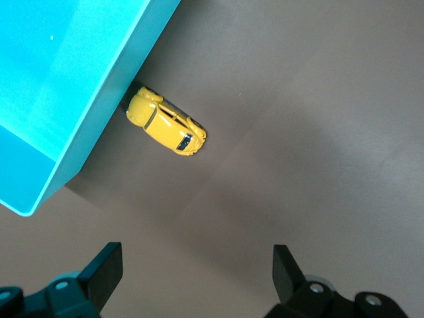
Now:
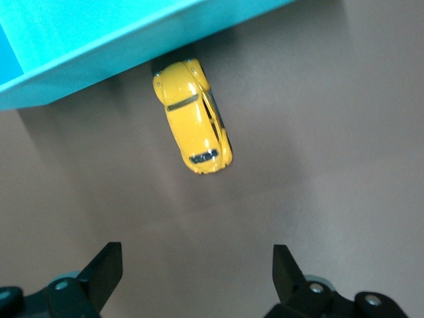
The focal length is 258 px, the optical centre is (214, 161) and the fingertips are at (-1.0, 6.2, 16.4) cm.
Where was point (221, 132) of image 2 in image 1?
[186, 121]
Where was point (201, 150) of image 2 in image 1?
[180, 139]
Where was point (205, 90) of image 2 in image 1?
[159, 102]
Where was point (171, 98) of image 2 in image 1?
[143, 120]
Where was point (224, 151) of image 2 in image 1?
[196, 130]
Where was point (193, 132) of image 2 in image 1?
[169, 131]
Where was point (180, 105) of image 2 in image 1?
[150, 121]
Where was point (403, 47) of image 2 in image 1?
out of view
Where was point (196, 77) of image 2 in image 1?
[149, 97]
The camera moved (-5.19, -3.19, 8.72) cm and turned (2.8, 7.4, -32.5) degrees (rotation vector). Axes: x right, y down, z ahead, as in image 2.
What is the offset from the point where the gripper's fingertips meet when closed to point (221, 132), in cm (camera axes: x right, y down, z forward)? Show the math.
Match in image 1: (186, 121)
Lens distortion: small
Without the rotation = (186, 121) rotated by (-2.8, -7.4, 32.5) degrees = (177, 115)
Parallax in x = 177 − 221 = -44 px
Pixels from centre = 177 − 214 = -37 px
Depth = (focal length × move right − pixels from centre × move ahead) / parallax = (258 × (-5.19) − (-37) × 8.72) / (-44) = (-1339.02 − (-322.64)) / (-44) = -1016.38 / (-44) = 23.1 cm
Right of the camera = (x − centre x) × depth / focal length = (221 − 214) × 23.1 / 258 = 0.6 cm
Down from the camera = (y − centre y) × depth / focal length = (132 − 161) × 23.1 / 258 = -2.6 cm
Offset = (right, down, depth) − fingertips = (0.6, -2.6, 23.1) − (-1.0, 6.2, 16.4) = (1.6, -8.8, 6.7) cm
Between the fingers? no
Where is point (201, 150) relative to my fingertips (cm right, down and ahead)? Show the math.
Match in image 1: (180, 139)
Lens distortion: small
Without the rotation = (180, 139) rotated by (-2.8, -7.4, 32.5) degrees = (161, 126)
Parallax in x = 161 − 201 = -40 px
Pixels from centre = 161 − 214 = -53 px
Depth = (focal length × move right − pixels from centre × move ahead) / parallax = (258 × (-5.19) − (-53) × 8.72) / (-40) = (-1339.02 − (-462.16)) / (-40) = -876.86 / (-40) = 21.9 cm
Right of the camera = (x − centre x) × depth / focal length = (201 − 214) × 21.9 / 258 = -1.1 cm
Down from the camera = (y − centre y) × depth / focal length = (150 − 161) × 21.9 / 258 = -0.9 cm
Offset = (right, down, depth) − fingertips = (-1.1, -0.9, 21.9) − (-1.0, 6.2, 16.4) = (-0.1, -7.1, 5.5) cm
Between the fingers? no
